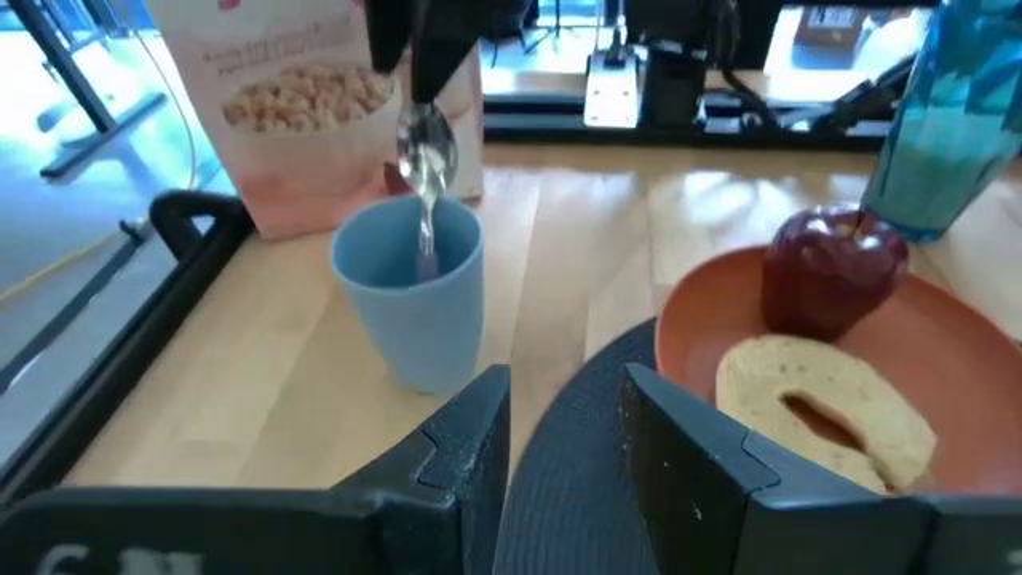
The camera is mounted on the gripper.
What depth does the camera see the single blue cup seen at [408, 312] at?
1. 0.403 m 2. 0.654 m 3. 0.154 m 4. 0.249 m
4
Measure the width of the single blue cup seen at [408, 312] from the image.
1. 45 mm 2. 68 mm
2
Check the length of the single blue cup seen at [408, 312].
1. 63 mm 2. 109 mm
2
